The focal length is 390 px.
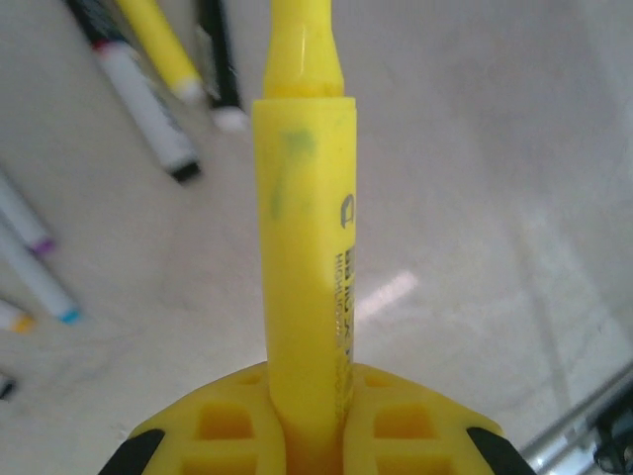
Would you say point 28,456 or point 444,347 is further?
point 444,347

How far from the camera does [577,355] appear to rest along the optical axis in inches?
10.99

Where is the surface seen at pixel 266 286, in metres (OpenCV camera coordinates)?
(-0.007, 0.008, 0.062)

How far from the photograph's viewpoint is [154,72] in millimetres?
185

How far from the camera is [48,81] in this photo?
17.3 cm

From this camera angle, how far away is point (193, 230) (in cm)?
19.7

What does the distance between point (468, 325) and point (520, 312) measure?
0.139 ft

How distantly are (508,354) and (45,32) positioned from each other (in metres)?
0.318

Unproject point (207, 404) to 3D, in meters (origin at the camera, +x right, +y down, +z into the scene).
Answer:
(-0.019, 0.030, 0.070)

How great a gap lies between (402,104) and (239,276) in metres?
0.134

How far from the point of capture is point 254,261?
0.207 metres

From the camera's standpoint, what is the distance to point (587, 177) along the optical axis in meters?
0.267

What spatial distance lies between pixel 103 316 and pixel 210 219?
0.070 meters

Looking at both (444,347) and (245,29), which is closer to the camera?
(245,29)

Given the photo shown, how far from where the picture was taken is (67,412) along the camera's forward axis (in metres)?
0.187

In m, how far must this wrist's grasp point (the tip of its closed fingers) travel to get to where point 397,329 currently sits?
0.152

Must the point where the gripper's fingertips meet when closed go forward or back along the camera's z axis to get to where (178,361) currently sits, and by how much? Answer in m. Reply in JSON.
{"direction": "forward", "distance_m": 0.107}

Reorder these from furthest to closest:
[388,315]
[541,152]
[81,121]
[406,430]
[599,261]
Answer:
[599,261]
[541,152]
[388,315]
[81,121]
[406,430]

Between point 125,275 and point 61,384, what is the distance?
6.0cm

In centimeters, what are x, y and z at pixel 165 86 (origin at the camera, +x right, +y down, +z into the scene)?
(-7.0, -7.4, 18.7)

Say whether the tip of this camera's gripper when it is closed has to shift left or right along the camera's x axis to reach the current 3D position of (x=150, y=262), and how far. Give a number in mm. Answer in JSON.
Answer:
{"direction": "left", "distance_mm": 80}

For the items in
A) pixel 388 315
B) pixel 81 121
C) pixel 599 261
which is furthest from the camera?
pixel 599 261

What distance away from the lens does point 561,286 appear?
269 millimetres

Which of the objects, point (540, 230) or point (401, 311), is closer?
point (401, 311)

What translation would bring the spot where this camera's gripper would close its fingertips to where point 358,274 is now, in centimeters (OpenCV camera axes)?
(2.7, -1.5, 13.2)

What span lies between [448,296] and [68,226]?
0.214 metres

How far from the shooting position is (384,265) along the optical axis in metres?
0.229
